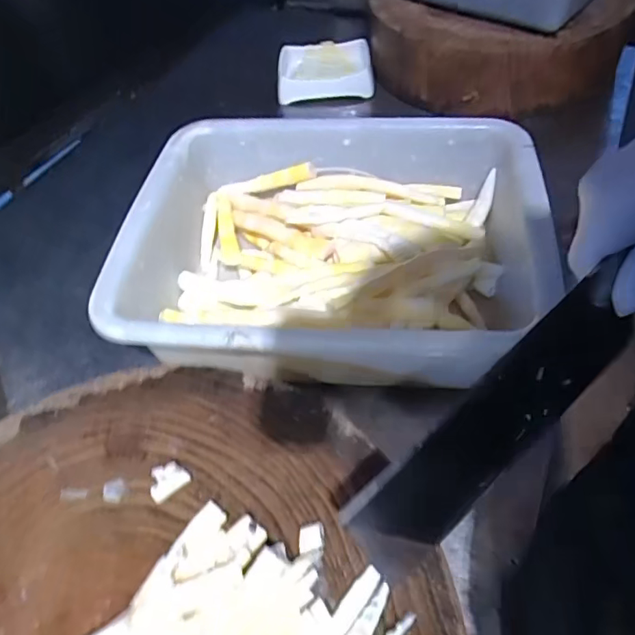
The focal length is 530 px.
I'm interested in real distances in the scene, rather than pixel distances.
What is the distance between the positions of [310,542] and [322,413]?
0.095 meters

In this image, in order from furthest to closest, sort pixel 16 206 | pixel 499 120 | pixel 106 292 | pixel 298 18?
pixel 298 18 → pixel 16 206 → pixel 499 120 → pixel 106 292

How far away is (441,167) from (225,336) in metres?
0.340

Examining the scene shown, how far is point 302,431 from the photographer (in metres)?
0.391

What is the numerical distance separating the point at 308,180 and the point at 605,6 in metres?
0.465

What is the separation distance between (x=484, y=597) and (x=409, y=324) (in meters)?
0.238

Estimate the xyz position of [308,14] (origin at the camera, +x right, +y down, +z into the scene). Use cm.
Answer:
(-1.7, -56.6, 98.0)

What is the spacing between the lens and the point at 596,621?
25.2 cm

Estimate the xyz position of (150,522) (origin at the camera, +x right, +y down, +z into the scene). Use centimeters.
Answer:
(-11.3, 13.9, 36.6)

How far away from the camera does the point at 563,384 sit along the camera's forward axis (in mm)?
339

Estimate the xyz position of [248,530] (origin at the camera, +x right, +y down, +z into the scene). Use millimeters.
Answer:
(-44, 136, 342)

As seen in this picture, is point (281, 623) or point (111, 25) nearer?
point (281, 623)

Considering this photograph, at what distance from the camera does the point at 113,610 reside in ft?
1.087

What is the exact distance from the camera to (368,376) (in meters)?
0.512

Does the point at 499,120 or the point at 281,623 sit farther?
the point at 499,120

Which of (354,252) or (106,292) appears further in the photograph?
(354,252)

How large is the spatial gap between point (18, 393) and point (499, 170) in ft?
1.886

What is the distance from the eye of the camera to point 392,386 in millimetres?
519

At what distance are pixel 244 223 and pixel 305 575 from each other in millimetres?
423

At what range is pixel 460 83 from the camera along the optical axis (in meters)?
0.733

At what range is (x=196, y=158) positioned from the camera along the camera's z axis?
0.638 metres

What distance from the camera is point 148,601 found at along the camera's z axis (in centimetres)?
31.5

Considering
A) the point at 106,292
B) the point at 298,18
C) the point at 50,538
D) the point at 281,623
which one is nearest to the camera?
the point at 281,623
